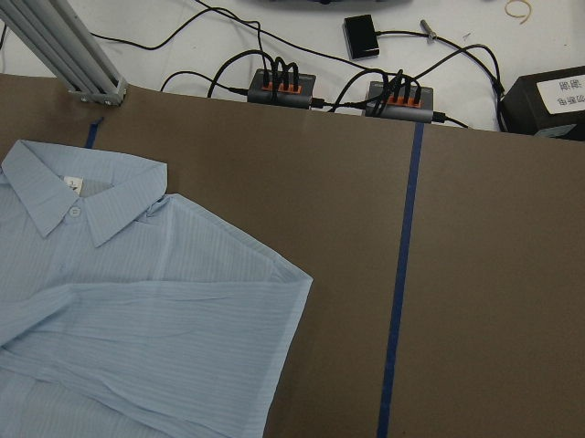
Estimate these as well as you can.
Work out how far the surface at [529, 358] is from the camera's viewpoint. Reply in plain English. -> I'd estimate 42.6 cm.
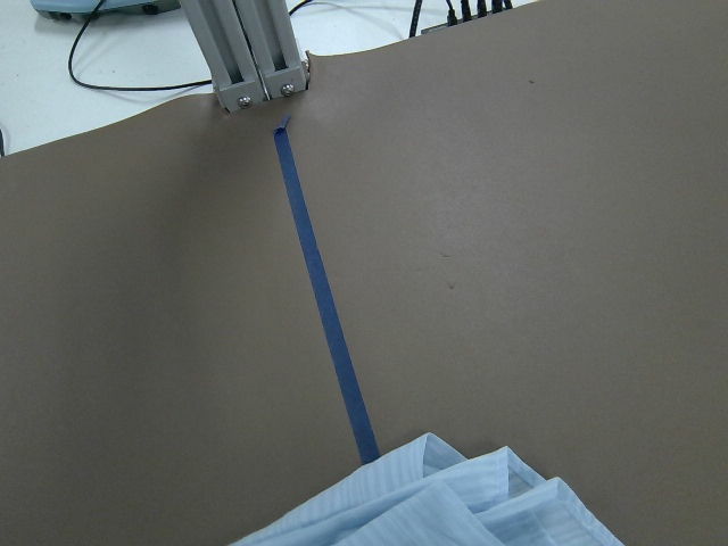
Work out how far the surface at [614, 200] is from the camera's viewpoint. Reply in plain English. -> I'd estimate 32.5 cm.
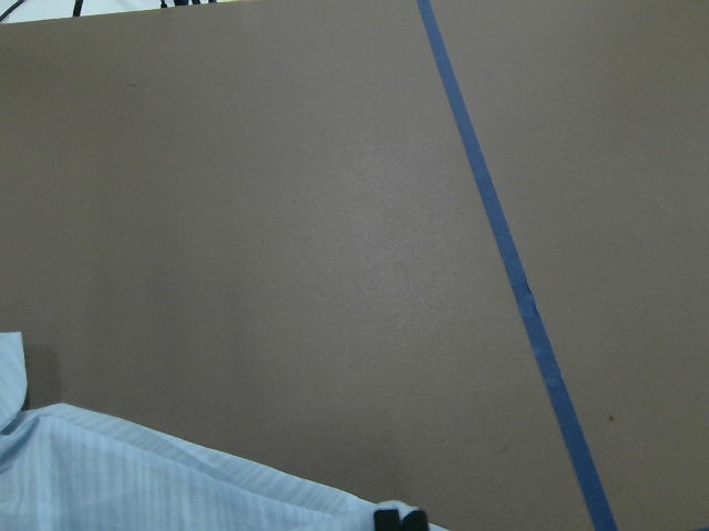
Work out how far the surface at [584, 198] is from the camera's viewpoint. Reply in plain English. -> I'd estimate 31.1 cm.
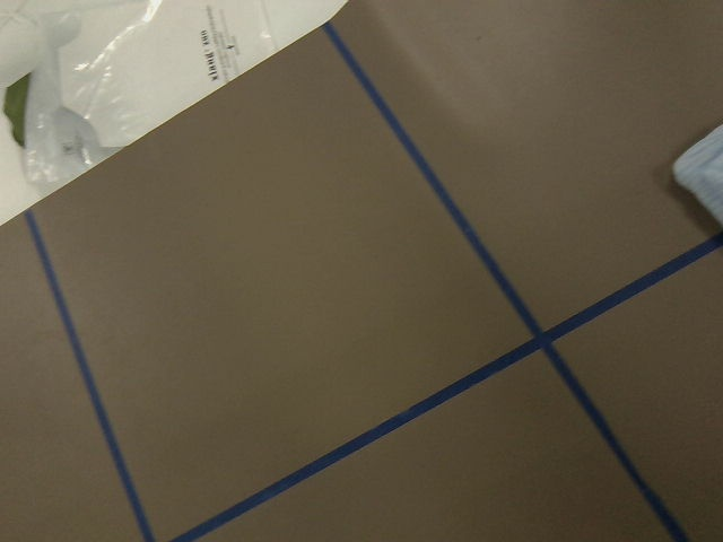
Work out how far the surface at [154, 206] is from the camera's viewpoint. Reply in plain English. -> I'd estimate 55.8 cm.
